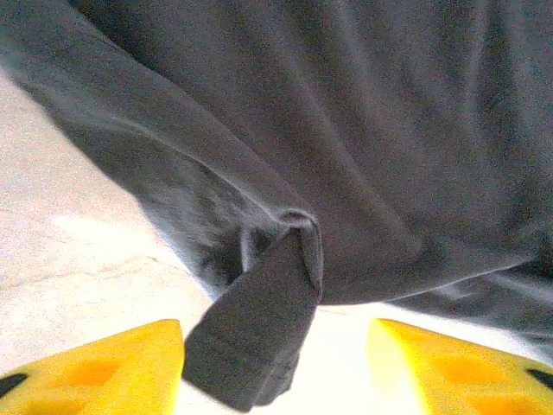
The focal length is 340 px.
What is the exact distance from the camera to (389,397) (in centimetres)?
7.7

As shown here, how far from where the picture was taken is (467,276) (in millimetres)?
237

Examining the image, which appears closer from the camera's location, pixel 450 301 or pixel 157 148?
pixel 157 148

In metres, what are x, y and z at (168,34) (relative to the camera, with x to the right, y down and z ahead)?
(-0.048, -0.082, 0.157)

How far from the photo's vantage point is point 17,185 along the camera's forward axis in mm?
166

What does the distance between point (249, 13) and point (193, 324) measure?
186 millimetres

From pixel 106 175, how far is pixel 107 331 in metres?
0.101

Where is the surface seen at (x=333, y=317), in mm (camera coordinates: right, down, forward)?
(46, 82, 253)

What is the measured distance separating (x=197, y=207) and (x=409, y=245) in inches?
5.84

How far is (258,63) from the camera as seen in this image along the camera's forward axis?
17.3 centimetres

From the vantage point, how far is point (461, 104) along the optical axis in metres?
0.210

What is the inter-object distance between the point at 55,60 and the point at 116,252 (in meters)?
0.100

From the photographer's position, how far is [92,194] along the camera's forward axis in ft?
0.579

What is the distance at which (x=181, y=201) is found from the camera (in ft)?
0.588

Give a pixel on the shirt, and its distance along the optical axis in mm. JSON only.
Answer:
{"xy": [346, 130], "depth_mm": 196}

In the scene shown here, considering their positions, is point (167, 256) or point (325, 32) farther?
point (167, 256)

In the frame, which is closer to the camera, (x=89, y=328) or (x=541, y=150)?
(x=89, y=328)

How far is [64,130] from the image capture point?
16.2 centimetres
